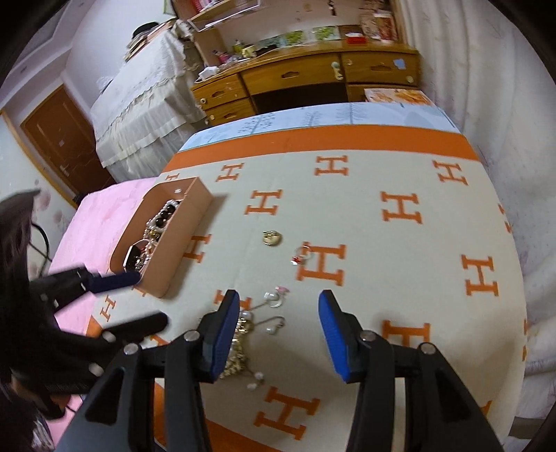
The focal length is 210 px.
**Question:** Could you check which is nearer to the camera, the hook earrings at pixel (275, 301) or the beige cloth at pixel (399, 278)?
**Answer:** The beige cloth

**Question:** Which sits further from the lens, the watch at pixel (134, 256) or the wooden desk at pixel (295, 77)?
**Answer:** The wooden desk

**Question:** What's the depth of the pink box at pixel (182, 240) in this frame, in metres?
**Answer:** ~0.273 m

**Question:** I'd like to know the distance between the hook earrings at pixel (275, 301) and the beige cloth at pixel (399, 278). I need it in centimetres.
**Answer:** ~12.2 cm

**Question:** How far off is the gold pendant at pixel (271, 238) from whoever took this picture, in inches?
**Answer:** ~9.4 in

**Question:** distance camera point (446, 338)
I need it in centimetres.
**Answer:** ~12.7 cm

